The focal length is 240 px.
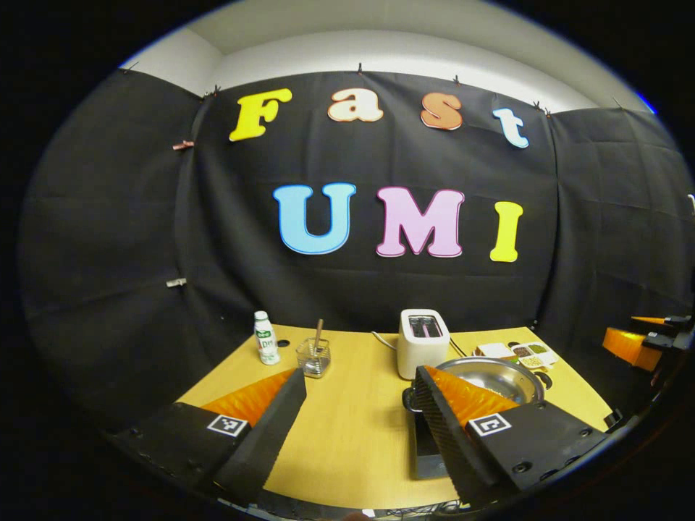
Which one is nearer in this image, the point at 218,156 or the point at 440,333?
the point at 440,333

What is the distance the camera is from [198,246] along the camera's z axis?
0.918 metres

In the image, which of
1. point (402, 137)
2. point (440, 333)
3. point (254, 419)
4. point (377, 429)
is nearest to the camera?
point (254, 419)

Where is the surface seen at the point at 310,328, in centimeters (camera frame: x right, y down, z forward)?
(-15.4, 31.6, 91.7)

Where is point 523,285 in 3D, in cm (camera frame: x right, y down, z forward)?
(86.5, 13.7, 91.5)

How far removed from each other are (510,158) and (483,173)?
20.8 centimetres

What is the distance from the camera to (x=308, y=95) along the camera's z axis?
0.815 m

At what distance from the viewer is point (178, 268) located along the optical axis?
2.876 feet

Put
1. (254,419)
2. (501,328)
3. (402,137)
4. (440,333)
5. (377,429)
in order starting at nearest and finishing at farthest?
(254,419) < (377,429) < (440,333) < (402,137) < (501,328)

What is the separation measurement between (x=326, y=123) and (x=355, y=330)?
41.07 inches

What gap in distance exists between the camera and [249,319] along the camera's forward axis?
0.997m

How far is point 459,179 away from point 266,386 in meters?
1.009

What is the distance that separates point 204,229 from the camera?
0.923m

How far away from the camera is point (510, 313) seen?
94.5cm

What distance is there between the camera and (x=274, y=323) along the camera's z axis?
998 mm

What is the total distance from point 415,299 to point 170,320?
1.096m

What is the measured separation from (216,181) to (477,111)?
50.30 inches

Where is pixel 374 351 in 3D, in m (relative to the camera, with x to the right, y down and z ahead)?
(0.089, 0.355, 0.748)

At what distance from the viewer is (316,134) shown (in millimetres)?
854

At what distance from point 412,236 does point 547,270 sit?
2.655ft

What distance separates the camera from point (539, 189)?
0.817 m

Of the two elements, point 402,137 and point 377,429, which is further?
point 402,137

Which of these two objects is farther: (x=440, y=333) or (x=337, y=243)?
(x=337, y=243)
